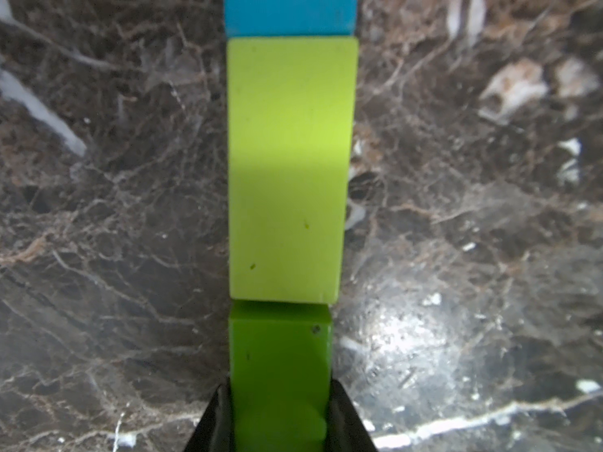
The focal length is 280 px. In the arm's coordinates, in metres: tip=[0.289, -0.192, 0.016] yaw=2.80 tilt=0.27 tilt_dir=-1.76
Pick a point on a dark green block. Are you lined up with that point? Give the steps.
Dark green block: at (279, 339)
Going straight down, the gripper lands at: (273, 393)
Offset right in the picture ≈ 0.003 m
Offset up in the picture ≈ 0.027 m
Picture right, in the arm's axes = (cos(yaw), sin(yaw)) = (cos(2.80), sin(2.80)) = (-0.942, 0.335)
Picture up, in the arm's axes = (-sin(yaw), cos(yaw)) = (-0.335, -0.942)
Move = offset right · picture right + offset up · picture up = 0.003 · (-0.942, 0.335) + 0.027 · (-0.335, -0.942) = (-0.012, -0.024) m
New position = tip + move = (0.289, -0.192) + (-0.012, -0.024) = (0.277, -0.216) m
Length of the move = √((-0.012)² + (-0.024)²) = 0.027 m
Lined up (within 0.02 m)? 0.027 ≥ 0.02, so no
